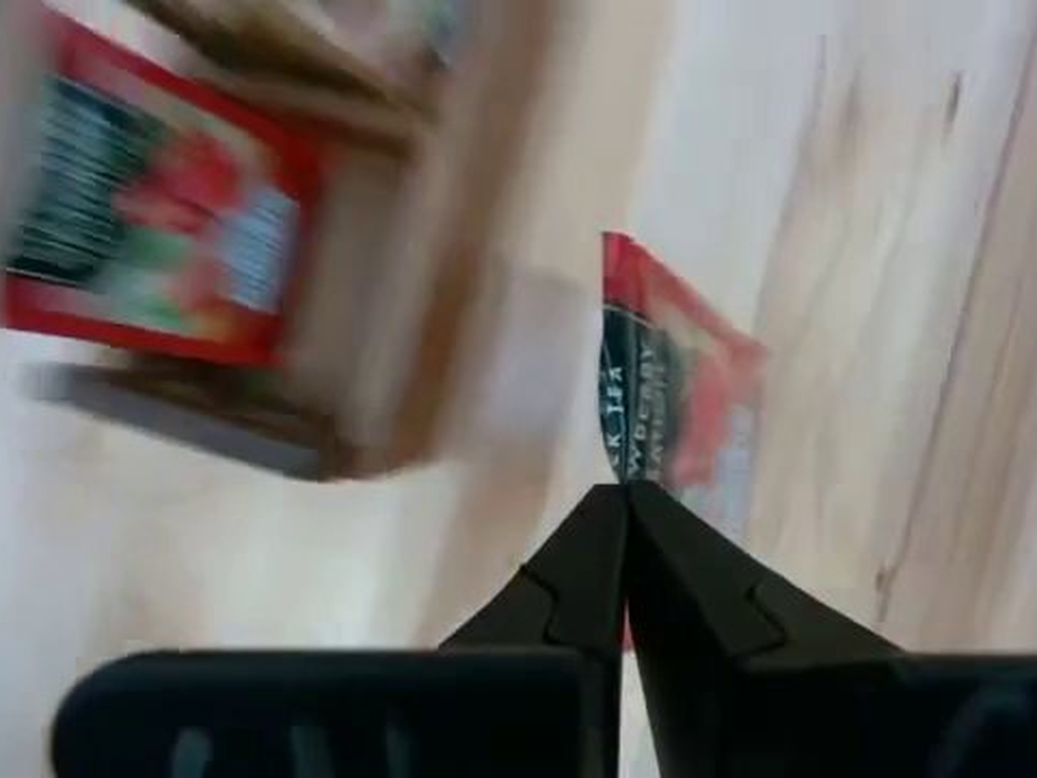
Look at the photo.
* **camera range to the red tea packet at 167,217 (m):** 0.164
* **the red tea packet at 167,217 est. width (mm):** 66
